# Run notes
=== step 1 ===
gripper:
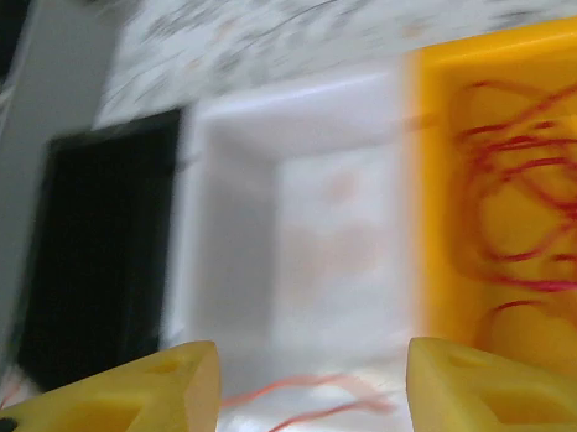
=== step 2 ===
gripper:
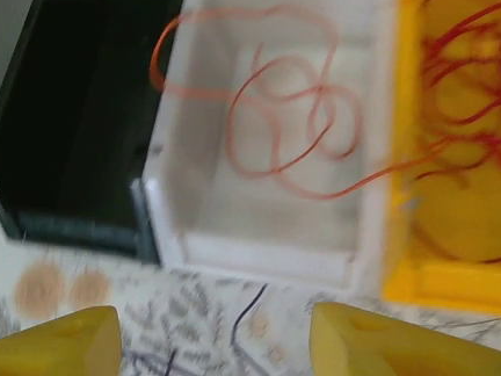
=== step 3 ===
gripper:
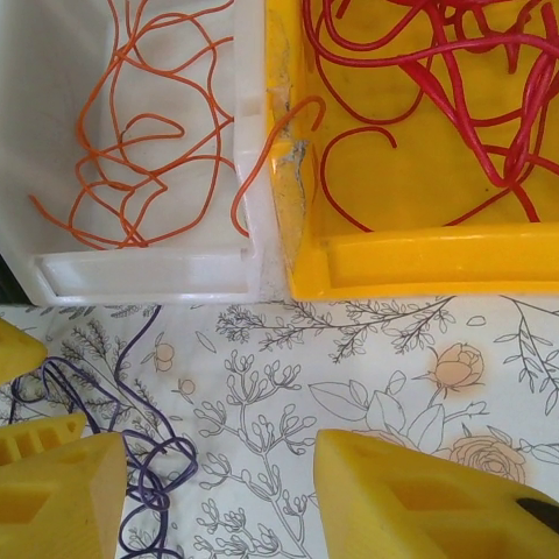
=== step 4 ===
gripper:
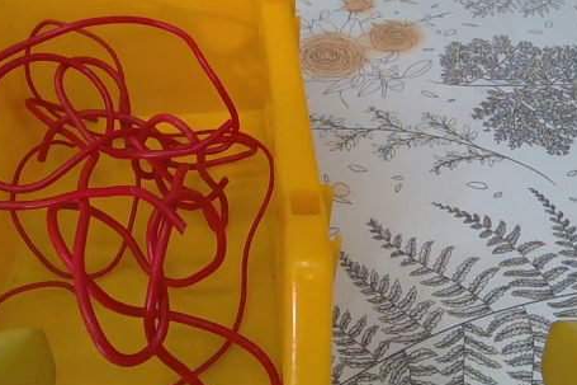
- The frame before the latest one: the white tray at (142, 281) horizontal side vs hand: Left
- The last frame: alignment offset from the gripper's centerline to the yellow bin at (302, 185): 1 millimetre to the right; 17 millimetres up
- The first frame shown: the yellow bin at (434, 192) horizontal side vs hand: Right
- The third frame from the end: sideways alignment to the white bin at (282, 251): 37 millimetres to the right
